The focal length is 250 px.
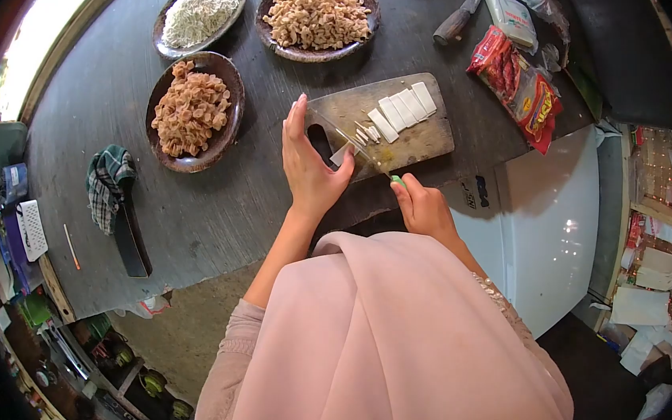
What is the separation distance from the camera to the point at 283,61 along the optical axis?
1.031 feet

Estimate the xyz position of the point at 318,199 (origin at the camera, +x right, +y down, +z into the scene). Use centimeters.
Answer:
(-2.3, -1.4, 32.1)

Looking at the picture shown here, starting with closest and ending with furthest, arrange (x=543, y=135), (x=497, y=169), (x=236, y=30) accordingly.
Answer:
(x=236, y=30) → (x=543, y=135) → (x=497, y=169)

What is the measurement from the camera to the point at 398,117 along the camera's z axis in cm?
32.8

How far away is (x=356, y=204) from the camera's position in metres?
0.371

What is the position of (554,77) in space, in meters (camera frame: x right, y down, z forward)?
(0.523, -0.321, 0.338)

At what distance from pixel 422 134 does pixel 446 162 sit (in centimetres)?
7.5

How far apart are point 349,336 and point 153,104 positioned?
16.96 inches

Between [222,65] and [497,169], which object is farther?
[497,169]

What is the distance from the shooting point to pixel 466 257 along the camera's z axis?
30.4 centimetres

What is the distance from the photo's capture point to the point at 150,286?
1.305ft

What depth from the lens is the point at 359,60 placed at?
0.321 meters

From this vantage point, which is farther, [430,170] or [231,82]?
[430,170]

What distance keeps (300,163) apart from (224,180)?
0.142m

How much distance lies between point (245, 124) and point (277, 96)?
0.064 metres

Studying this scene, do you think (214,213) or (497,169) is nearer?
(214,213)

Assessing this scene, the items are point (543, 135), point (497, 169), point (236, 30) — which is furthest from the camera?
point (497, 169)

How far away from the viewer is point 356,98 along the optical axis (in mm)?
321

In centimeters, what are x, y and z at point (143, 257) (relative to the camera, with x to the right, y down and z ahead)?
(-38.5, 9.4, 36.9)

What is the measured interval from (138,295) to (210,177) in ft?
1.233

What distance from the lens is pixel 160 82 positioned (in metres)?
0.282

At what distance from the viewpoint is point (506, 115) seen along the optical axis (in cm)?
34.7

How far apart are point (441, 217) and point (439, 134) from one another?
13.3 cm
